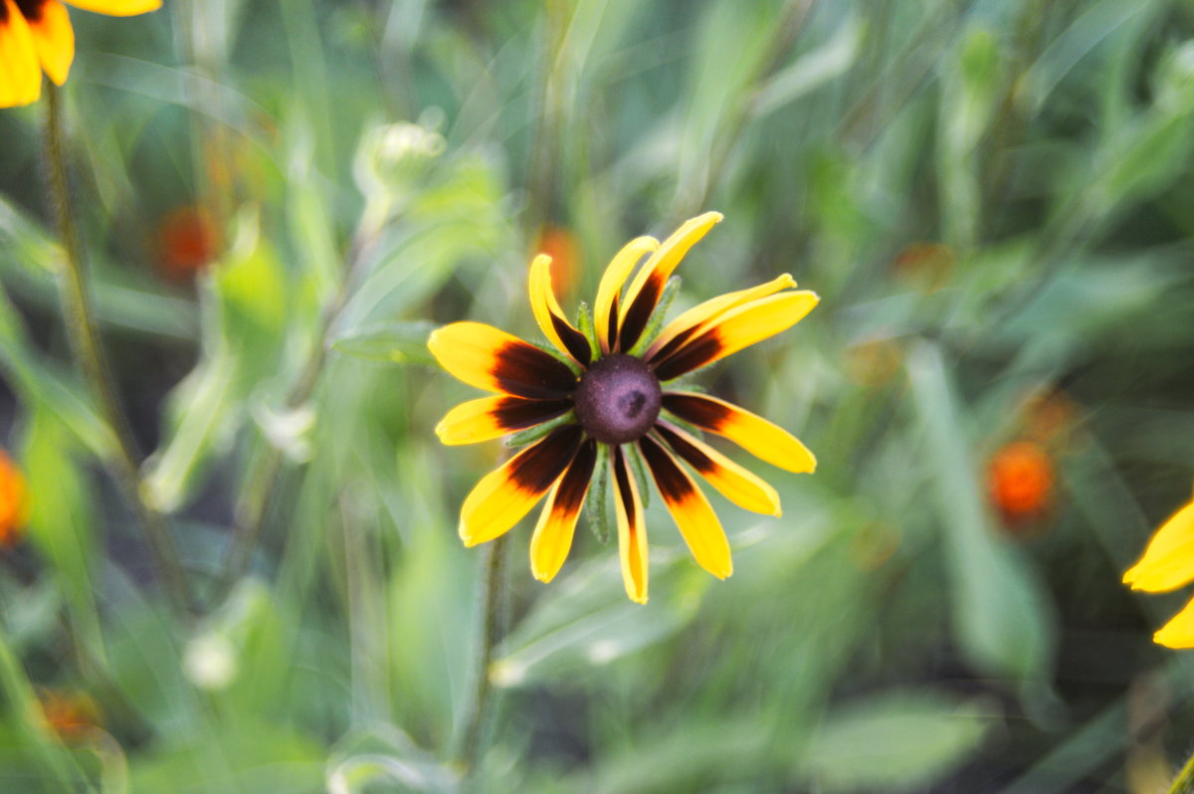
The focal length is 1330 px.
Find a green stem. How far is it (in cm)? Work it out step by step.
Location: (99, 363)
Edges: (49, 84), (174, 607)
Apparent span = sqrt((174 - 49)^2 + (607 - 84)^2) = 538 px
Actual span ≈ 11.2 cm
Distance = focal length * actual span / apparent span = 1330 * 11.2 / 538 = 27.7 cm
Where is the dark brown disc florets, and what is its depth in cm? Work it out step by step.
Location: (617, 399)
Edges: (605, 443), (631, 356)
Apparent span = sqrt((631 - 605)^2 + (443 - 356)^2) = 91 px
Actual span ≈ 1.5 cm
Distance = focal length * actual span / apparent span = 1330 * 1.5 / 91 = 21.9 cm
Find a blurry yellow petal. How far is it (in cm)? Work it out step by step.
Location: (736, 330)
Edges: (656, 371), (816, 294)
Apparent span = sqrt((816 - 656)^2 + (371 - 294)^2) = 178 px
Actual span ≈ 2.9 cm
Distance = focal length * actual span / apparent span = 1330 * 2.9 / 178 = 21.7 cm
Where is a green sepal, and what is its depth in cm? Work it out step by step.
Location: (599, 496)
Edges: (598, 542), (601, 444)
Apparent span = sqrt((601 - 598)^2 + (542 - 444)^2) = 98 px
Actual span ≈ 1.6 cm
Distance = focal length * actual span / apparent span = 1330 * 1.6 / 98 = 21.7 cm
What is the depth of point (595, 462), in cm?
22.5
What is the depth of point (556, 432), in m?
0.222
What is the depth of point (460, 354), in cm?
20.4
